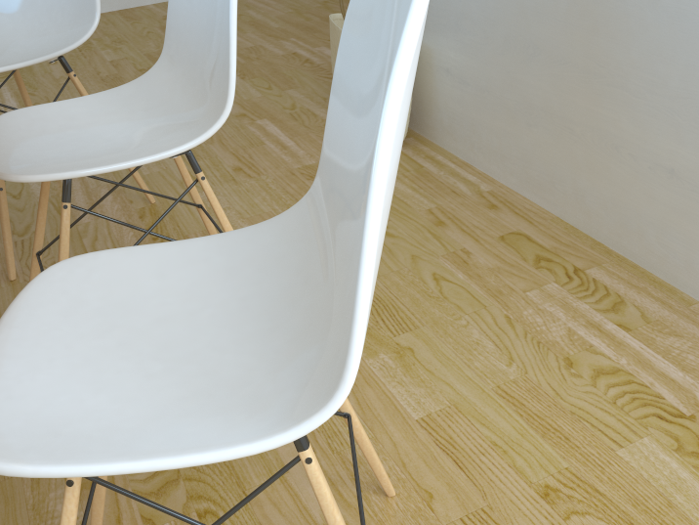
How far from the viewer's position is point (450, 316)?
1.74 metres

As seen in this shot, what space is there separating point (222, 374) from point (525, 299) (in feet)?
3.29

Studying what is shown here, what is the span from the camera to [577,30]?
1.77 meters

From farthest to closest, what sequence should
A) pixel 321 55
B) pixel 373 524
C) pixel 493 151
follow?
pixel 321 55, pixel 493 151, pixel 373 524

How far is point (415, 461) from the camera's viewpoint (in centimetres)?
140

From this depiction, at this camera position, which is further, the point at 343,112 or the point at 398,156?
the point at 343,112

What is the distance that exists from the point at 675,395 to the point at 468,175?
99 centimetres

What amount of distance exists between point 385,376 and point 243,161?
3.77ft

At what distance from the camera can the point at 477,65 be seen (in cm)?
218

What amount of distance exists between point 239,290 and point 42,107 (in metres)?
0.84

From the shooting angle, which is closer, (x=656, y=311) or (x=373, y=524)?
(x=373, y=524)

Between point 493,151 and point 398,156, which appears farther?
point 493,151

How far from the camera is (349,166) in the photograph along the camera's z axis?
38.0 inches

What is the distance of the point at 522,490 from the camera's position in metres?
1.32

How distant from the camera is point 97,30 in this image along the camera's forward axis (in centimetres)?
420

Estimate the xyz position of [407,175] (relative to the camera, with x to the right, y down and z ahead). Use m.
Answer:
(0.16, -0.24, 2.35)

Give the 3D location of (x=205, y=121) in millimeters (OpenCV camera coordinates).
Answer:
(-244, -239, 1463)

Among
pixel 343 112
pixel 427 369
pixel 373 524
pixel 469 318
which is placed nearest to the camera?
pixel 343 112

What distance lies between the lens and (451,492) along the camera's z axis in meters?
1.33

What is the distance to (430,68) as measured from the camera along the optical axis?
95.4 inches

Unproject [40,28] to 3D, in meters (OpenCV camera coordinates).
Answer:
(-0.79, -0.60, 2.21)

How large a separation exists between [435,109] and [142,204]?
0.87 meters

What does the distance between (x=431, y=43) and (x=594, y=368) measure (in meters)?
1.16
